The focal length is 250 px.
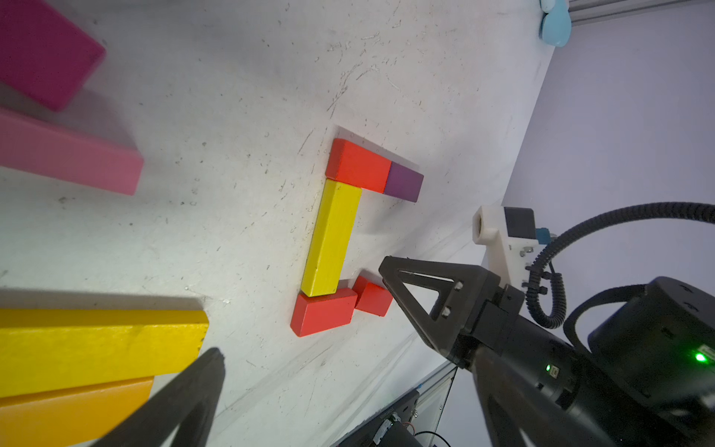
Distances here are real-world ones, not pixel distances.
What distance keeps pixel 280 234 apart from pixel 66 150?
0.113 metres

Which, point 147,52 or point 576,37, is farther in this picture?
point 576,37

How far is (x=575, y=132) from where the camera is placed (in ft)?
1.621

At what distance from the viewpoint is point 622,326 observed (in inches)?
6.39

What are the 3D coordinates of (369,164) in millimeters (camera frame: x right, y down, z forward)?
(15, -43, 207)

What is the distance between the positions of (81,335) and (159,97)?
10.8 cm

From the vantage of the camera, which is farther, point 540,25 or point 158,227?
point 540,25

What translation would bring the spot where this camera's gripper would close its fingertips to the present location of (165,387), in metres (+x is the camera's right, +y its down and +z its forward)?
(-0.054, -0.005, -0.022)

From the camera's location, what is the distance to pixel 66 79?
8.9cm

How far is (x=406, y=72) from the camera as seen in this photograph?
22.8cm

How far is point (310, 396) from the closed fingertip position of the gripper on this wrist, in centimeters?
21.2

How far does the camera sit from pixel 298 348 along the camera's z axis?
0.759 feet

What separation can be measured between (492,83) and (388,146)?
22.3 centimetres

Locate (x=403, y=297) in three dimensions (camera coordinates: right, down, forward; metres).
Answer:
(0.043, 0.060, 0.207)

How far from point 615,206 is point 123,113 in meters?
0.668

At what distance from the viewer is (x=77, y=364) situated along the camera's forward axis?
11.4cm

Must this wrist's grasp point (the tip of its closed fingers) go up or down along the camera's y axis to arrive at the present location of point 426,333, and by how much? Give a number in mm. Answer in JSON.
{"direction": "down", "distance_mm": 29}

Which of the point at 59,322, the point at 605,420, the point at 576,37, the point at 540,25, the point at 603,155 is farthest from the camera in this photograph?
the point at 576,37

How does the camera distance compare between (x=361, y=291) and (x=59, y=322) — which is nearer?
(x=59, y=322)

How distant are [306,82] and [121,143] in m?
0.106

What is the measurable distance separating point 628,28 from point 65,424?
2.749 feet

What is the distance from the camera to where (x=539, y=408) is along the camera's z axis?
66 millimetres

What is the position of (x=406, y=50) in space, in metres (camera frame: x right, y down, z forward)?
(0.048, -0.140, 0.220)

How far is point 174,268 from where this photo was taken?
0.144 m

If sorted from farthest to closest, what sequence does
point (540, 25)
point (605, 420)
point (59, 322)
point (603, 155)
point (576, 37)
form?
point (576, 37), point (603, 155), point (540, 25), point (605, 420), point (59, 322)

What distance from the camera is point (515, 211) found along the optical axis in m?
0.237

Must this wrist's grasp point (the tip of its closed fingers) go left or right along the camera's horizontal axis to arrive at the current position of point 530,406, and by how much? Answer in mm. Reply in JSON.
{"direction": "right", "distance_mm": 48}
